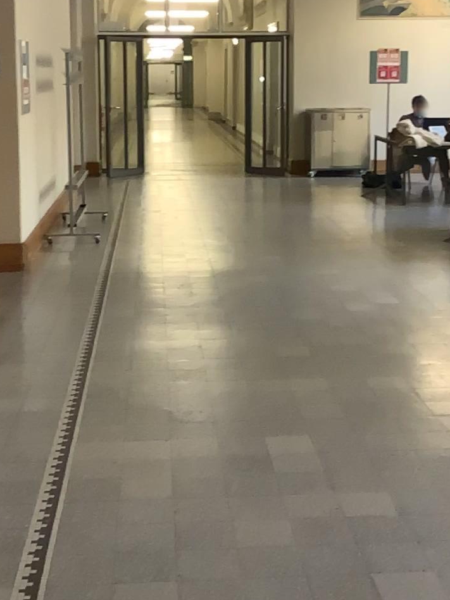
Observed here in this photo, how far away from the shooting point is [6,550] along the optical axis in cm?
337

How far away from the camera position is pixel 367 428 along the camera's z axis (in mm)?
4451

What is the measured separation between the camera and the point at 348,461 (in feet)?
13.5

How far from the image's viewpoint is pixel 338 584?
3161 millimetres

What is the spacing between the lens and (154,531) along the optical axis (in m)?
3.51

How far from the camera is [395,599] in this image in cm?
308

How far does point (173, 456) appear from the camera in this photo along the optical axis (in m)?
4.16
